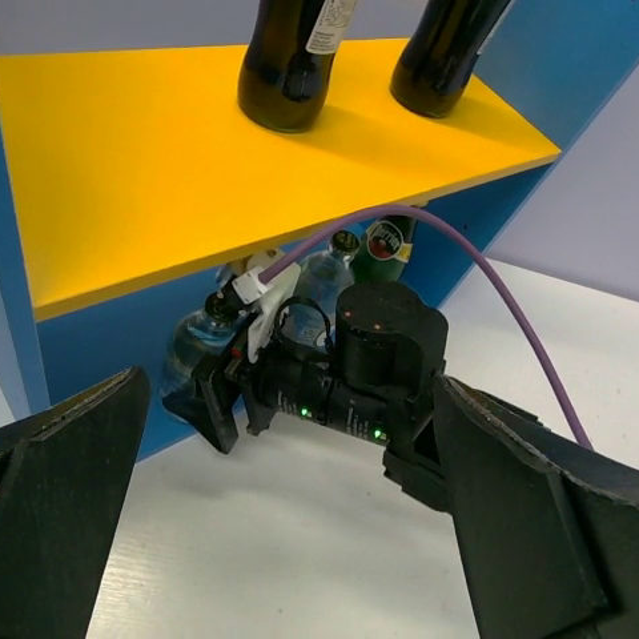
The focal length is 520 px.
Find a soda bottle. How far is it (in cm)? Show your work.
Position in the image: (282, 85)
Edge pixels: (250, 47), (330, 69)
Span in pixels = sqrt((330 - 250)^2 + (69 - 47)^2) = 83 px
True span: about 5.6 cm
Distance from the camera = focal length * true span / span in pixels = 520 * 5.6 / 83 = 35.1 cm
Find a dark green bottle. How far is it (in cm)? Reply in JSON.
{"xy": [381, 260], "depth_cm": 58.5}
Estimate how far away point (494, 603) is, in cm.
10.0
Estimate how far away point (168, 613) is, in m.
0.42
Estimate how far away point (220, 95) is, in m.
0.38
